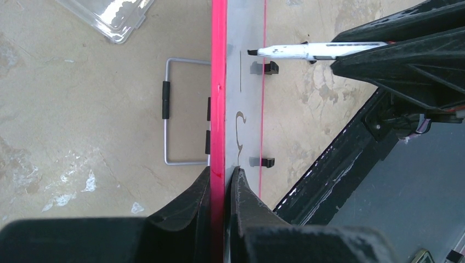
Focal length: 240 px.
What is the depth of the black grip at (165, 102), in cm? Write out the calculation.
Physical size ≈ 5.3 cm
Edge pixels: (165, 119), (166, 81)
Apparent size = √((166 − 165)² + (119 − 81)²) = 38 px
Depth = focal length × physical size ÷ apparent size = 240 × 5.3 ÷ 38 = 33.5 cm
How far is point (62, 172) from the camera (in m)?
0.30
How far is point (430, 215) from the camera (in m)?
0.58
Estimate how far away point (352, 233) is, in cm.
3.4
